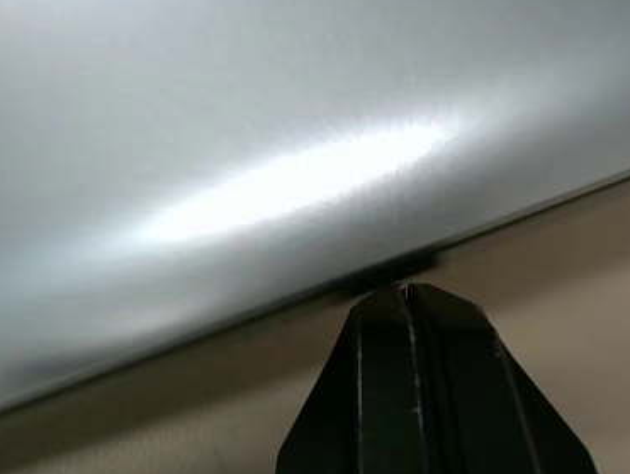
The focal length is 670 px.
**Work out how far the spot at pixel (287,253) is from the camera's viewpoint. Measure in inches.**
3.2 inches.

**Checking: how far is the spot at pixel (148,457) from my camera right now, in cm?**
10.0 centimetres.

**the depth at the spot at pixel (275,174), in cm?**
8.3 centimetres.

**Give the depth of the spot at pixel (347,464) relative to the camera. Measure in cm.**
6.4 centimetres.

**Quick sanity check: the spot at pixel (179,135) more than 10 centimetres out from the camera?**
No.

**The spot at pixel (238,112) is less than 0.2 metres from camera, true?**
Yes.

